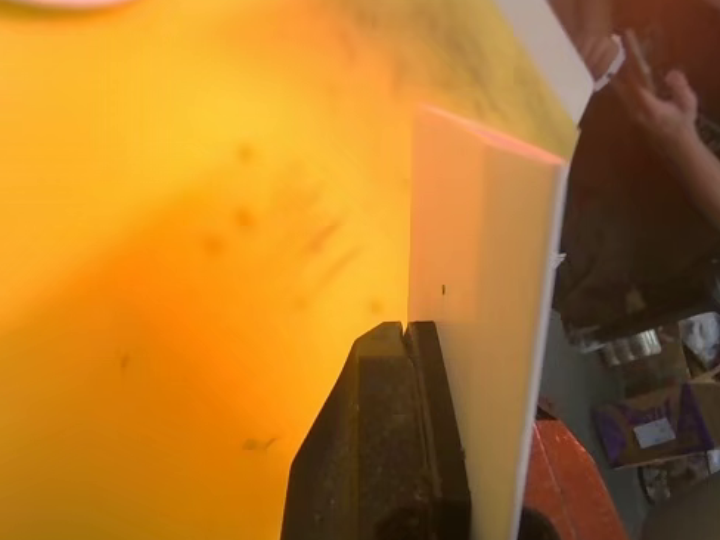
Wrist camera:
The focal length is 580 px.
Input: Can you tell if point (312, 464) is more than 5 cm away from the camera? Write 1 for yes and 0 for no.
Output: 1
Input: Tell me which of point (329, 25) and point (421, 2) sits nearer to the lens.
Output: Point (329, 25)
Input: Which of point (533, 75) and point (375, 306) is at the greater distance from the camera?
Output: Point (533, 75)
